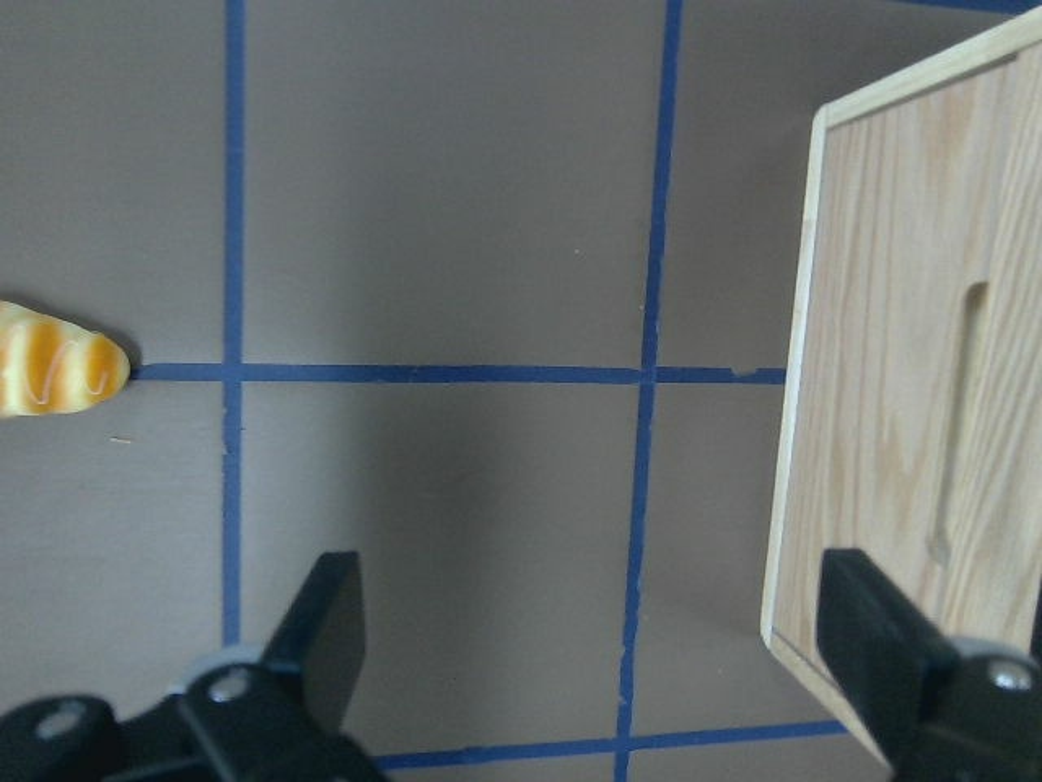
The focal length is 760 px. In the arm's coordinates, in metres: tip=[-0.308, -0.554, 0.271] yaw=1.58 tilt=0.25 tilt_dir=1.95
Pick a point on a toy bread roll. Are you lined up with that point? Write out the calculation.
Toy bread roll: pixel (59, 367)
Going straight down, the gripper lands at: (457, 409)
Offset right in the picture ≈ -0.182 m
Offset up in the picture ≈ 0.030 m
Picture right, in the arm's axes = (cos(yaw), sin(yaw)) = (cos(1.58), sin(1.58)) = (-0.009, 1.000)
Picture up, in the arm's axes = (-sin(yaw), cos(yaw)) = (-1.000, -0.009)
Move = offset right × picture right + offset up × picture up = -0.182 × (-0.009, 1.000) + 0.030 × (-1.000, -0.009) = (-0.028, -0.182) m
Target = tip + move = (-0.308, -0.554) + (-0.028, -0.182) = (-0.336, -0.736) m
Distance to move = √((-0.028)² + (-0.182)²) = 0.184 m
Lined up (within 0.02 m)? 0.184 ≥ 0.02, so no
